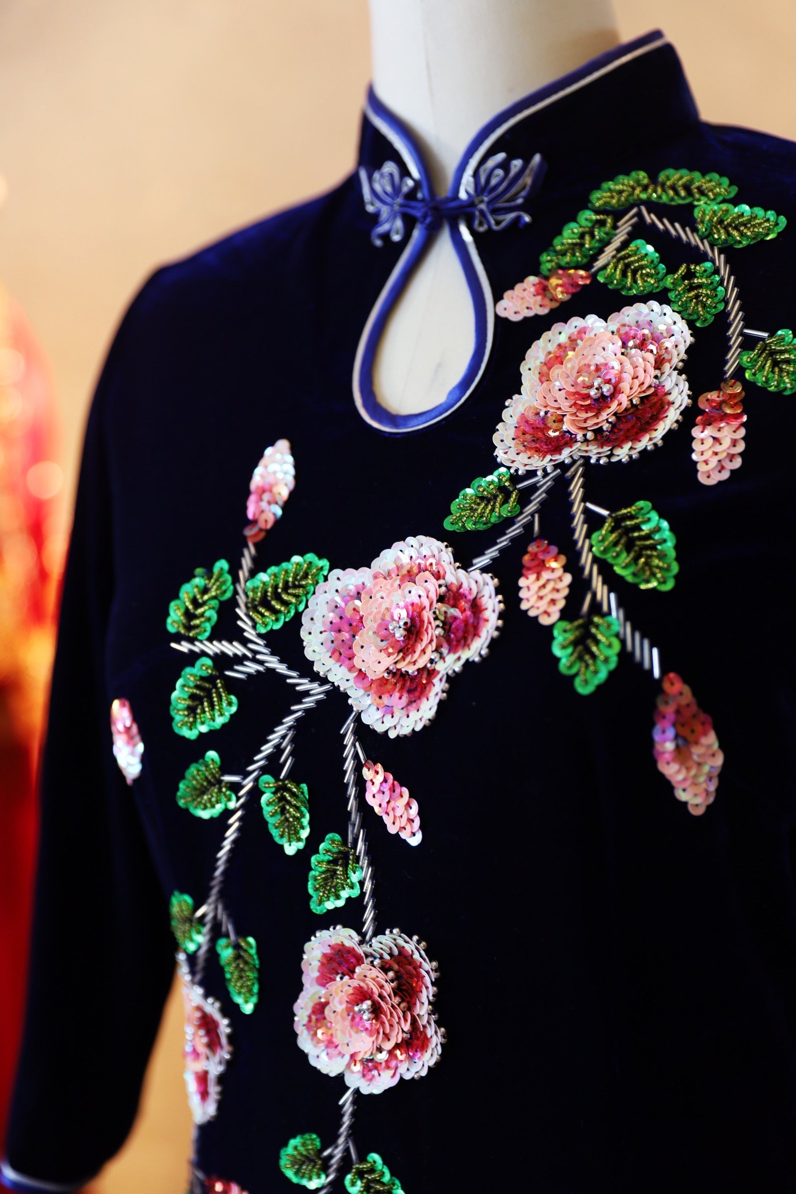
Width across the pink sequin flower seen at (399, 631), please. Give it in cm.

7.1 cm.

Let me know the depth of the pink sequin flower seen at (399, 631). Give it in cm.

62.0 cm.

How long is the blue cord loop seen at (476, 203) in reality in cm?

7.1 cm.

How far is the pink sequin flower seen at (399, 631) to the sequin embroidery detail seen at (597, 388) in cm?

11.8 cm.

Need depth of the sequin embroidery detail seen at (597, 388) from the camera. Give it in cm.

61.8 cm.

